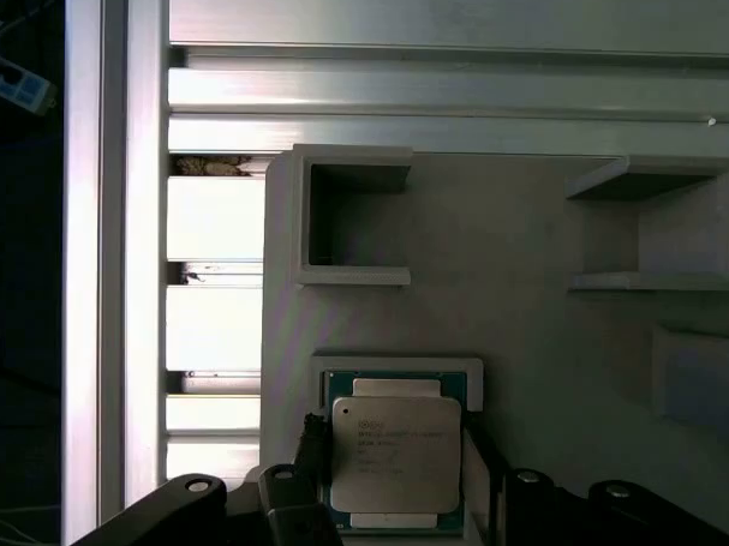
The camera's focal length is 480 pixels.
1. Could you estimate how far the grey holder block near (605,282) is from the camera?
I'd estimate 14.2 cm.
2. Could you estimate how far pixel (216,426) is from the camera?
I'd estimate 17.3 cm.
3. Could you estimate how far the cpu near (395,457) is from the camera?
I'd estimate 15.3 cm.
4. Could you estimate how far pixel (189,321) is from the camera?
I'd estimate 17.3 cm.
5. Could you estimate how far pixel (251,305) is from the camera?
I'd estimate 17.3 cm.
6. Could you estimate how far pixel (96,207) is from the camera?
I'd estimate 17.2 cm.
